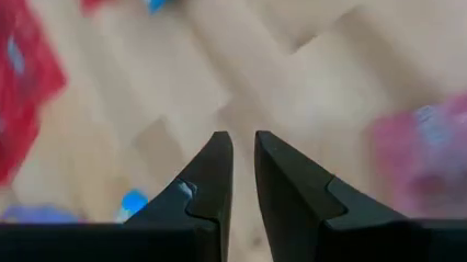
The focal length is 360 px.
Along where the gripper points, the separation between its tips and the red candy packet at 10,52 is 163 millimeters.
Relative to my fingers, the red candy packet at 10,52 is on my left.
